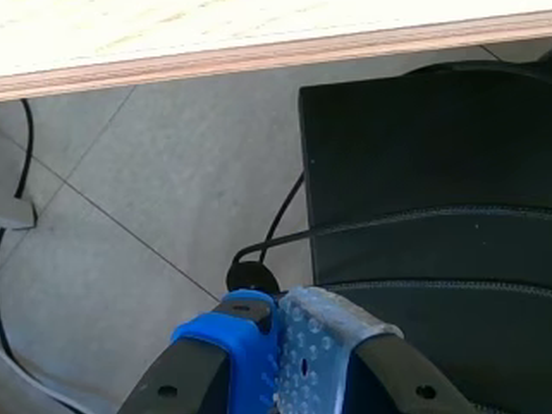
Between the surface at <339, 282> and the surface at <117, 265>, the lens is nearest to the surface at <339, 282>.
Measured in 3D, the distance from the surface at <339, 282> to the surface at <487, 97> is 0.124 m.
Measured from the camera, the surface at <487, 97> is 0.373 m away.
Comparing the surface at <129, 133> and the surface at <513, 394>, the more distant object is the surface at <129, 133>.
